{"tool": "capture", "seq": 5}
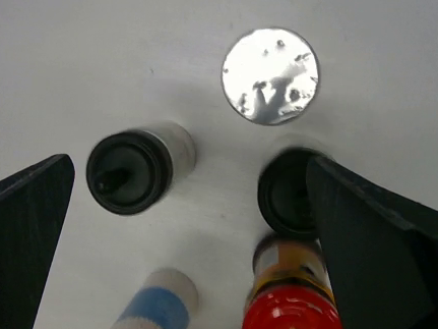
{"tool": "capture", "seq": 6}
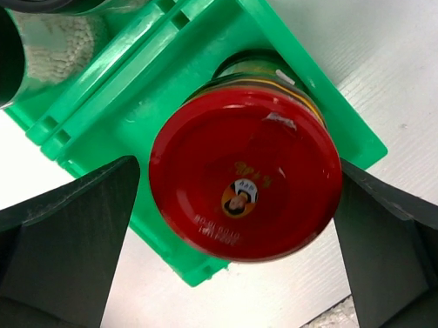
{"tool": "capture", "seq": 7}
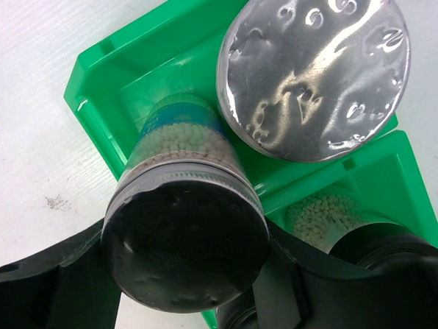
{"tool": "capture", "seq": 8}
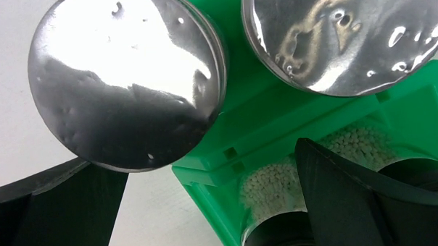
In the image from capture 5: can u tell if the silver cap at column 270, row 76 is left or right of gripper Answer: right
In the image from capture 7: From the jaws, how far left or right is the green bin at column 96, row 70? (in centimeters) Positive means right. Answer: -5.4
